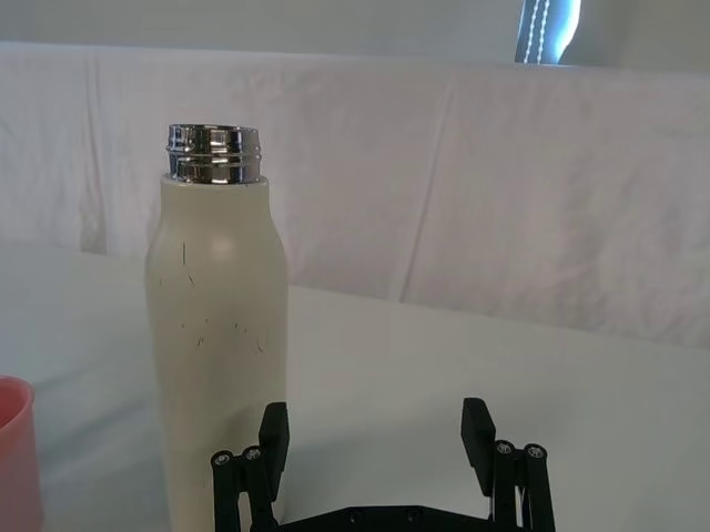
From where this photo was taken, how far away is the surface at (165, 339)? 0.192 m
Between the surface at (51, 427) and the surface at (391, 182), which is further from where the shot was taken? the surface at (391, 182)
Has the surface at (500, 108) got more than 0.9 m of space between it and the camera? no
